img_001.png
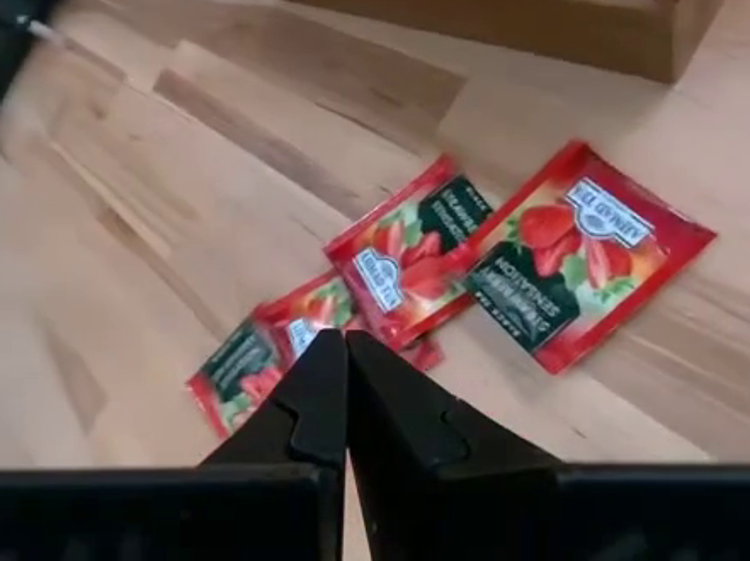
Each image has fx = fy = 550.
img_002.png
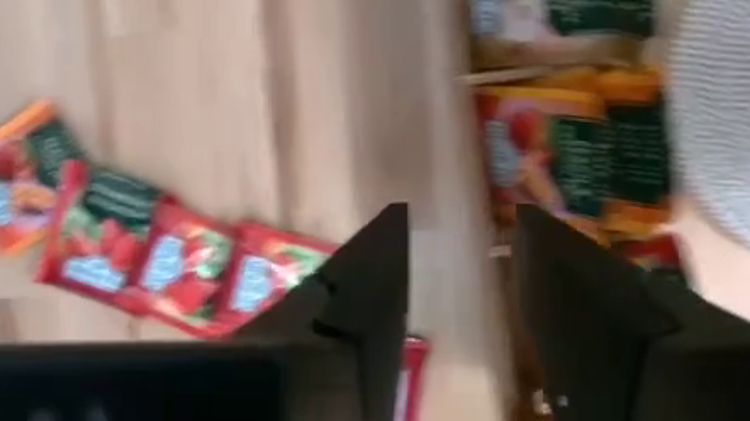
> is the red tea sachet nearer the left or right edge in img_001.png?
Right
